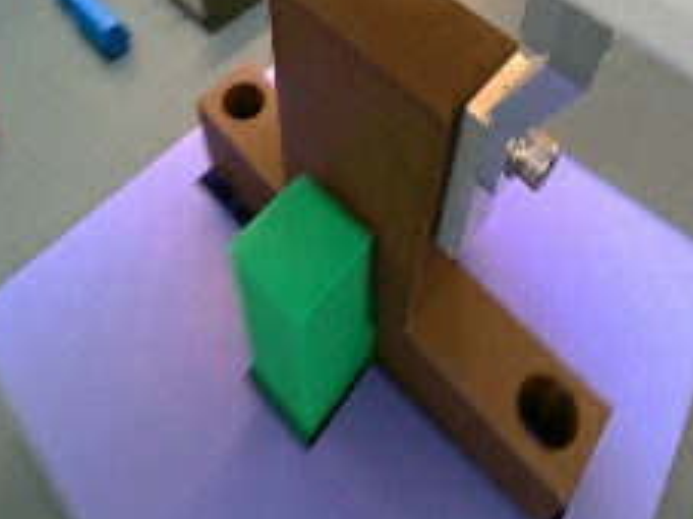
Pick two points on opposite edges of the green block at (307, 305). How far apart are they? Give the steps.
Real size ≈ 4.0 cm
Endpoints: (244, 308), (369, 304)
Size in the image = √((369 − 244)² + (308 − 304)²) = 125 px
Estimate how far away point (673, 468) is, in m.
0.22
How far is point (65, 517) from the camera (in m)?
0.20
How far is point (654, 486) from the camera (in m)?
0.16
